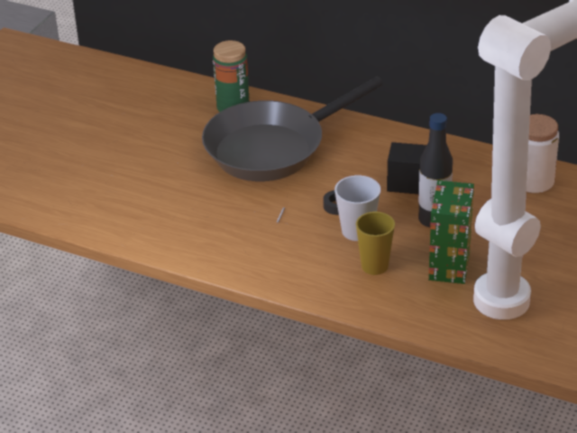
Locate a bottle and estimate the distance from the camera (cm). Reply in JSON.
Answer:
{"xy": [434, 166], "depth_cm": 268.2}

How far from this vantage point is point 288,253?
2725 millimetres

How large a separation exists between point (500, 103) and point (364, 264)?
1.597 ft

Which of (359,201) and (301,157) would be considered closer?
(359,201)

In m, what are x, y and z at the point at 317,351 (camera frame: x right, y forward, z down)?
(0.077, 3.856, 0.352)

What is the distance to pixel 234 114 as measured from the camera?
302.6 cm

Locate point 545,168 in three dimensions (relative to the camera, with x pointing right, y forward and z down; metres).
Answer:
(0.489, 2.802, -0.092)

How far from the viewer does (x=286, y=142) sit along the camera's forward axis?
299.2 centimetres

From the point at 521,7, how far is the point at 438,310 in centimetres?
82.3

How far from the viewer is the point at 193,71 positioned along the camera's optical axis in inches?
142.33

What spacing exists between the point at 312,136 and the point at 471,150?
319mm

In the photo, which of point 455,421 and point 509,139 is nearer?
point 509,139

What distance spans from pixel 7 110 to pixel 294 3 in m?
0.702

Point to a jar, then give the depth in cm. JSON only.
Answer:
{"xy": [230, 74], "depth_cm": 300.3}

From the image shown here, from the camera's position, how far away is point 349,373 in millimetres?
3791

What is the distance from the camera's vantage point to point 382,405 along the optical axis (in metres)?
3.698

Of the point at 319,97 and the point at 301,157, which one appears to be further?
the point at 319,97

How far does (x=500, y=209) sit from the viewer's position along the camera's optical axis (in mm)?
2440

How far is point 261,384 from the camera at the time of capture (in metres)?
3.768
